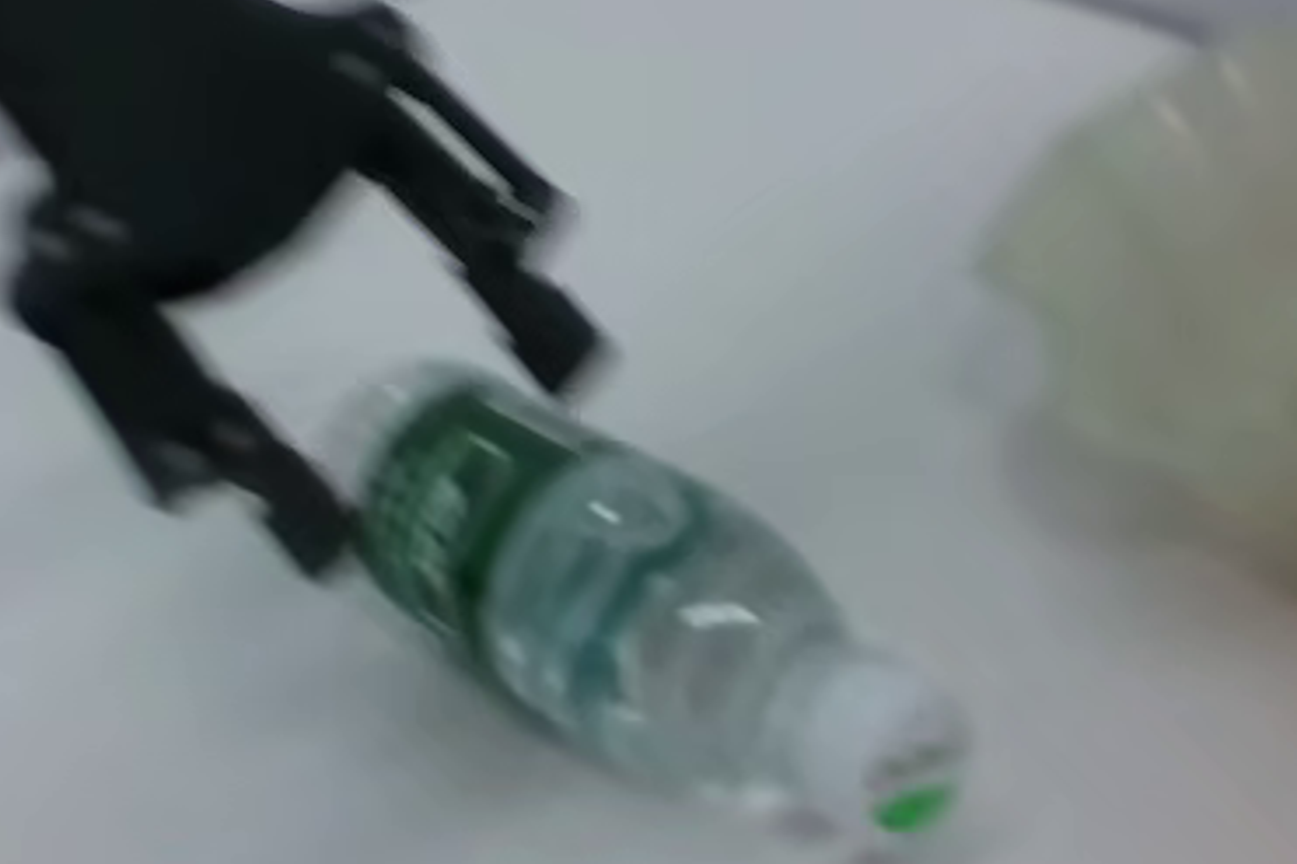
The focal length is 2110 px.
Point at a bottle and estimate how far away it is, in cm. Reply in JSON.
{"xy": [651, 599], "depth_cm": 42.3}
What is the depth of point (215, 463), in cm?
40.4
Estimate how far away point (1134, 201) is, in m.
0.522
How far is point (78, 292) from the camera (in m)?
0.394
